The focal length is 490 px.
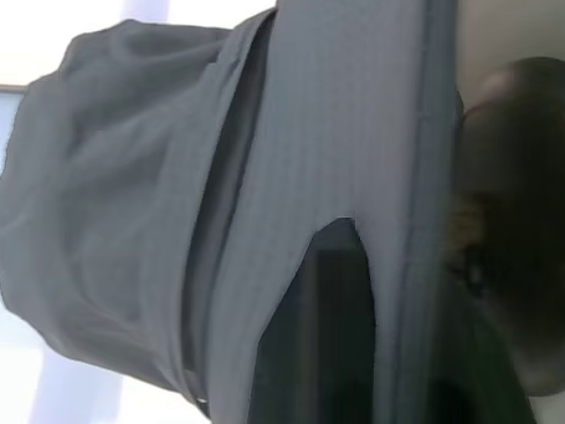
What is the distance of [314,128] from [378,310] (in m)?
0.06

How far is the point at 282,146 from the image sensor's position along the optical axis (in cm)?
12.9

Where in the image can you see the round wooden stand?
(551, 216)

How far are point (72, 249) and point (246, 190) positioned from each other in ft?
0.33

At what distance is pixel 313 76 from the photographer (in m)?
0.12

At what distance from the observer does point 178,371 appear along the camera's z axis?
0.597 feet

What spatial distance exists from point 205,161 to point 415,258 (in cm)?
11.7

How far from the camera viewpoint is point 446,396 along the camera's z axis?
6.0cm

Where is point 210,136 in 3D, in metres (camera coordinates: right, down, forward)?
(-0.025, -0.027, 0.172)

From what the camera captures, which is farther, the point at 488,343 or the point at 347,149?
the point at 347,149

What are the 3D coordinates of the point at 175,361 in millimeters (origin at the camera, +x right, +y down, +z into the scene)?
(-38, 53, 180)

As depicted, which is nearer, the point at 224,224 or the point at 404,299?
the point at 404,299

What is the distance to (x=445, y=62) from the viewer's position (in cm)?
6.3

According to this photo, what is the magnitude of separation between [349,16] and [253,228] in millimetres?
64

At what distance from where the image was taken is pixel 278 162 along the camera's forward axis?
0.13 meters

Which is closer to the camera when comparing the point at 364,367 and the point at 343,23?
the point at 364,367

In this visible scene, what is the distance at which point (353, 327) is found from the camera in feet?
0.21

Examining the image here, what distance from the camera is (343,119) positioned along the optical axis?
0.10 m
